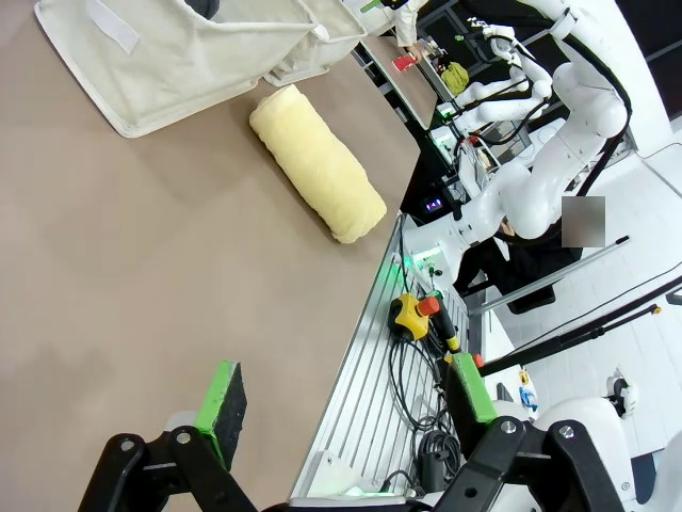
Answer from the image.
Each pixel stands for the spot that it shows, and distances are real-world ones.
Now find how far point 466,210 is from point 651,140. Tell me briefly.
Roughly 3.51 m.
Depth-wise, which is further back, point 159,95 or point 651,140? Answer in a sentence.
Point 651,140 lies farther out.
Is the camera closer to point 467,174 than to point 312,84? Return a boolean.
false
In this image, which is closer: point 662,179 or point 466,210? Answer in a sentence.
Point 466,210 is closer to the camera.
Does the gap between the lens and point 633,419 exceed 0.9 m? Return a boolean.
true
